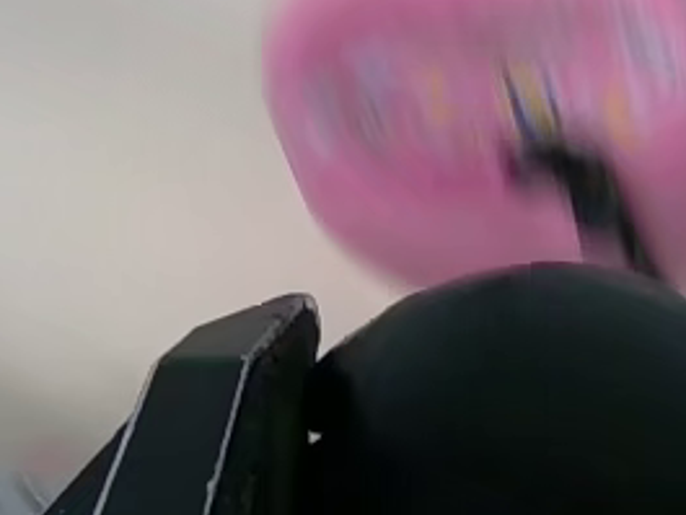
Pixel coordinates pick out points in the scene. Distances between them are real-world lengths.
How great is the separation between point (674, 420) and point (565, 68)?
0.21 m

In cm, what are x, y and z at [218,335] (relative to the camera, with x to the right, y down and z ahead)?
(-1.0, 0.6, 8.5)

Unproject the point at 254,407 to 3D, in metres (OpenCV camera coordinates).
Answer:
(-0.006, 0.011, 0.075)

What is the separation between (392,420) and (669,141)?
0.643 ft

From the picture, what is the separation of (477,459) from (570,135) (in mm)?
207

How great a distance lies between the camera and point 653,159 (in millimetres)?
259

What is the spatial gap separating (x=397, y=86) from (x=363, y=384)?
0.698ft

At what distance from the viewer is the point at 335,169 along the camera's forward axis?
0.985 feet

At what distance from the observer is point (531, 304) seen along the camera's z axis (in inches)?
3.52

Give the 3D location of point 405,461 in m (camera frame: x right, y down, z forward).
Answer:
(0.005, 0.016, 0.080)

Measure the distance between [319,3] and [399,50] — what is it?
1.10 inches

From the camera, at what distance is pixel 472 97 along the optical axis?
288mm

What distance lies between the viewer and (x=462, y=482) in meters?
0.08

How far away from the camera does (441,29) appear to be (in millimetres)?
284

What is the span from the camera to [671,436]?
77 mm

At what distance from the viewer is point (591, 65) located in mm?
266

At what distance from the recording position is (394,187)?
29.5 cm
